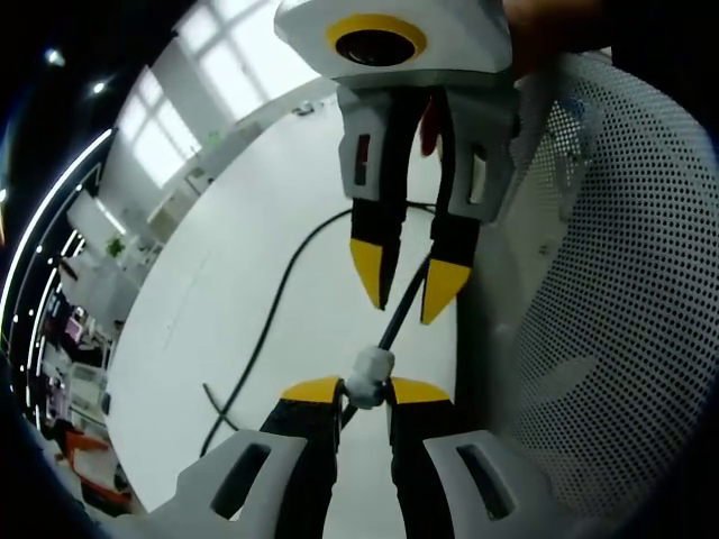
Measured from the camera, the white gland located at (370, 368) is 11 cm away.
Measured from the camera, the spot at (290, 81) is 173 cm away.
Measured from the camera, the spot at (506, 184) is 8 cm away.
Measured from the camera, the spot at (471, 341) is 21 cm away.
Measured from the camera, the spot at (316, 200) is 45 cm away.
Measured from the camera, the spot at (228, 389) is 26 cm away.
